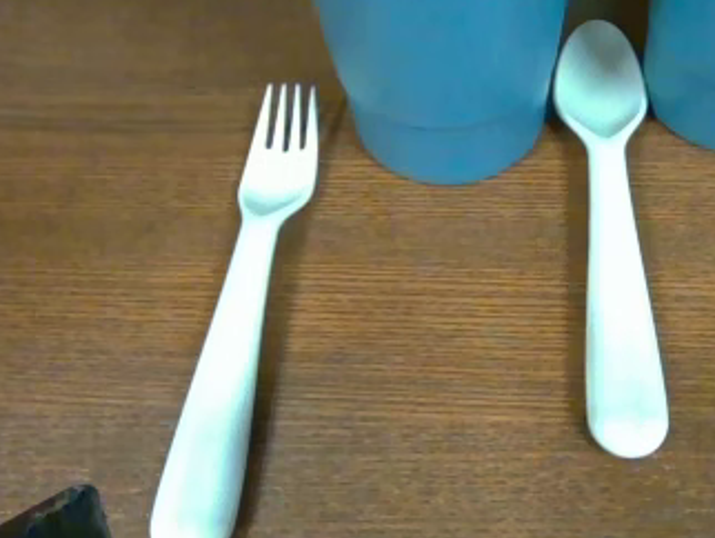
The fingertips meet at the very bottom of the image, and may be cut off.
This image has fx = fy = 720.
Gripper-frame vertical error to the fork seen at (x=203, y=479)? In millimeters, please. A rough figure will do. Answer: down by 62
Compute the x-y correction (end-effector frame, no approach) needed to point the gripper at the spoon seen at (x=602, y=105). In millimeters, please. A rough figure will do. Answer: right by 49 and up by 11
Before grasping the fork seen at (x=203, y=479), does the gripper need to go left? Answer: yes
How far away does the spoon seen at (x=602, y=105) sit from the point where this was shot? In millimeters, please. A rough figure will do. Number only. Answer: 254
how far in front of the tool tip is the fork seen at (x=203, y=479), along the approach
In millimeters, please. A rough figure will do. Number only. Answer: 75
